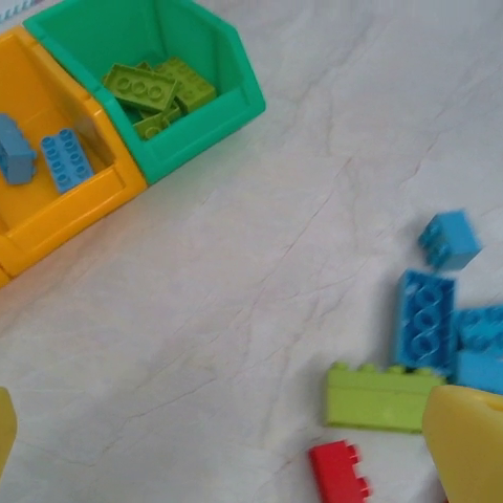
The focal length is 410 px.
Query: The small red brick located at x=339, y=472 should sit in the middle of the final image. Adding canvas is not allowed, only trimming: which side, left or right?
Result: Left.
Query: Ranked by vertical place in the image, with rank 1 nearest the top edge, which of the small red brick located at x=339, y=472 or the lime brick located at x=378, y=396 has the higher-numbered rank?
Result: The small red brick.
